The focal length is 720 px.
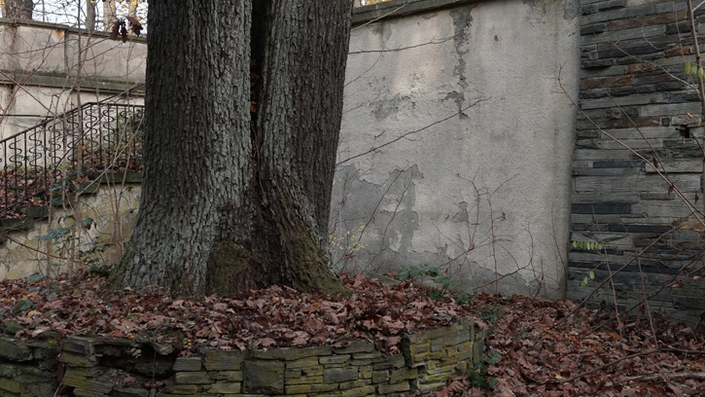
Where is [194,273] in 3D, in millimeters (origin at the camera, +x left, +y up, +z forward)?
(1039, -495, 4701)

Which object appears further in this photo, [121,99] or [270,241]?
[121,99]

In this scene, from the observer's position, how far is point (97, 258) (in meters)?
7.62

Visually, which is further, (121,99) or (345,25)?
(121,99)

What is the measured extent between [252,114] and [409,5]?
350 cm

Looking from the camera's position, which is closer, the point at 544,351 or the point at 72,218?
the point at 544,351

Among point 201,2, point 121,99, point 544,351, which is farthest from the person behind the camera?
point 121,99

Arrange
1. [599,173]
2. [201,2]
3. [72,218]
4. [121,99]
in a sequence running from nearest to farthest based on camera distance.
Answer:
[201,2] → [599,173] → [72,218] → [121,99]

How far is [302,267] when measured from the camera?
4.97m

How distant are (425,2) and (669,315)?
12.8 ft

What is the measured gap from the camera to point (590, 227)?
6.60m

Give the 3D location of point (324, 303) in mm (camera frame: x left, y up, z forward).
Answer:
(186, -663, 4626)

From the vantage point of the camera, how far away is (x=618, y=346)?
5656 millimetres

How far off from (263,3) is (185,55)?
79 centimetres

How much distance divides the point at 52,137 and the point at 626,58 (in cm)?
741

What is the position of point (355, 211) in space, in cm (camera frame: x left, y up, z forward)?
(-2, -15, 843)

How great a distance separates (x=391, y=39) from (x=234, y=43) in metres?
3.69

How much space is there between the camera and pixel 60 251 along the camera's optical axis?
7.38m

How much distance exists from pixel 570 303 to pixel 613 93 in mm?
1893

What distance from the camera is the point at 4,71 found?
1028 centimetres

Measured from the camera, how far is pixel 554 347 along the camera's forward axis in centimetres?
557

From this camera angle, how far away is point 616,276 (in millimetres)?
6438

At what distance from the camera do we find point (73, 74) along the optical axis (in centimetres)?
1080
